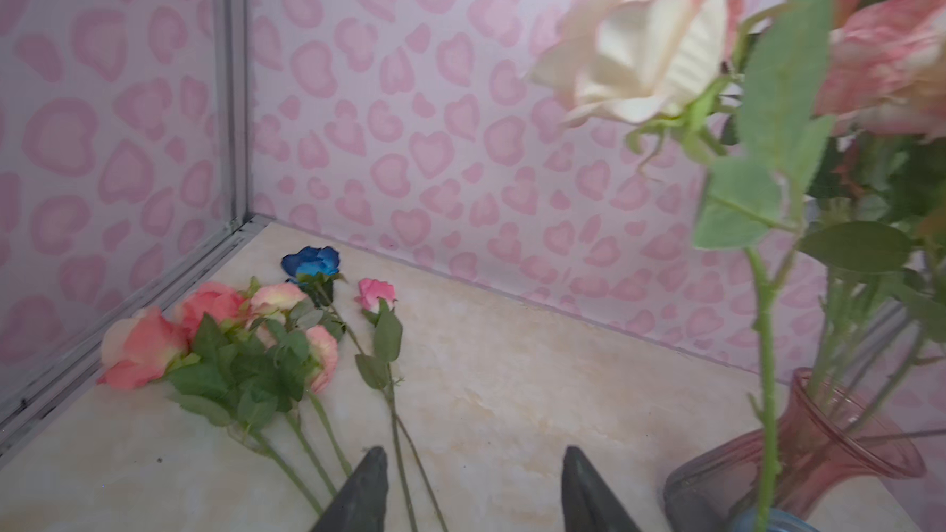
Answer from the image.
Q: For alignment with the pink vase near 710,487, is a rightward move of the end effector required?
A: Yes
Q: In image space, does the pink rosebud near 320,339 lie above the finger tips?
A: Yes.
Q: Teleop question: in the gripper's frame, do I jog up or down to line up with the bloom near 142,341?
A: To aim directly at the bloom near 142,341, the end effector must shift, in its own frame, down.
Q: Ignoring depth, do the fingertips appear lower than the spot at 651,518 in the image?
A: No.
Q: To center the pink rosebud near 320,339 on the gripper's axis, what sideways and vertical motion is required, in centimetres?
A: You'd move 17.1 centimetres to the left and 16.5 centimetres down.
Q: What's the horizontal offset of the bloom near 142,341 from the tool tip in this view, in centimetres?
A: From here, 31.4 centimetres to the left.
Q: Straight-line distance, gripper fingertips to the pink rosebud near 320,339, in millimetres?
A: Around 351 millimetres, I'd say.
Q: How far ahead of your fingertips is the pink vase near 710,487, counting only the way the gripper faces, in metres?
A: Around 0.177 metres forward.
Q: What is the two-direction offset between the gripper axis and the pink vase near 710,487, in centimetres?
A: To line the gripper up with the pink vase near 710,487 in its own frame, it should move 25.6 centimetres to the right and 28.9 centimetres down.
